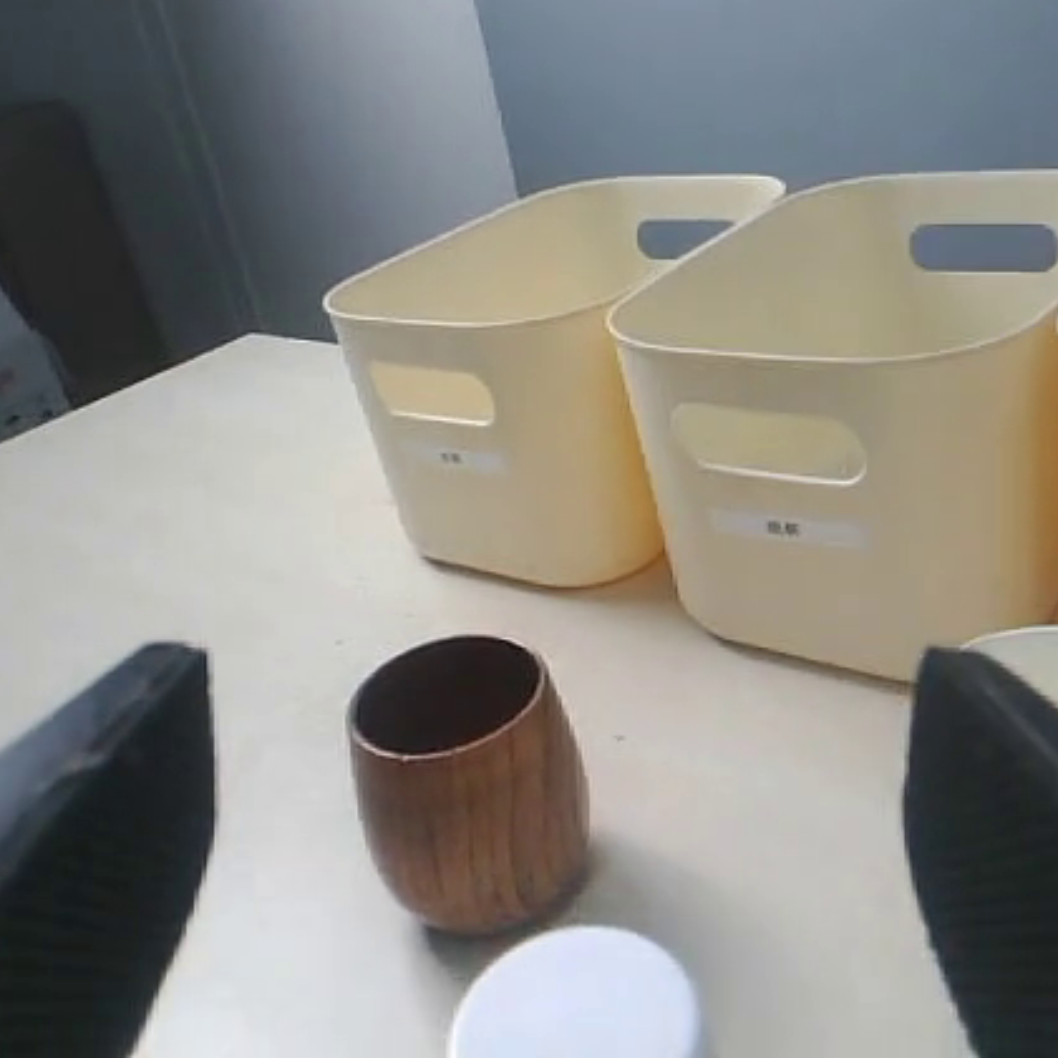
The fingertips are 23.2 centimetres off the table.
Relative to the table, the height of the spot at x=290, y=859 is 0.0 centimetres.
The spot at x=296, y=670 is 0.0 centimetres above the table.
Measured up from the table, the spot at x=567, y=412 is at 9.8 centimetres.
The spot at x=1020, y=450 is 9.6 centimetres above the table.
